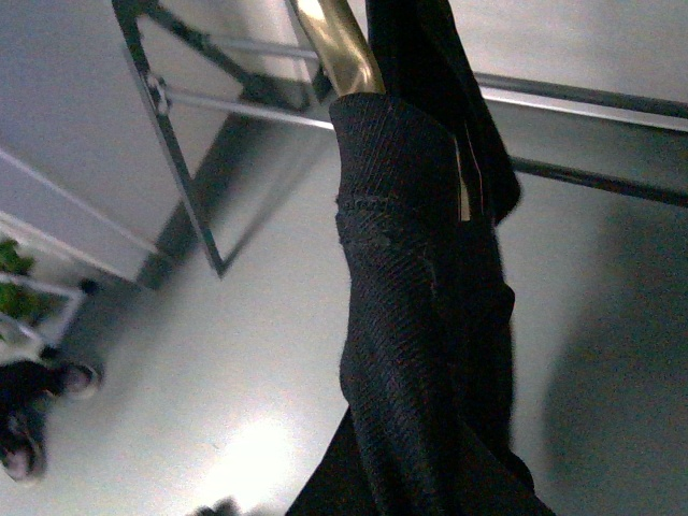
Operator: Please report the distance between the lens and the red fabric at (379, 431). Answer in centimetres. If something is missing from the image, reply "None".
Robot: None
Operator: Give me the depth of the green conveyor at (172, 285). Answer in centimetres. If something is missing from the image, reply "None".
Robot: None
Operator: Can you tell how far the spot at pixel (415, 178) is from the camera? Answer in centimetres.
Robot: 8.0 cm
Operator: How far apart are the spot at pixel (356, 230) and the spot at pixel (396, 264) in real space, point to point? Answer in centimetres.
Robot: 1.0 cm
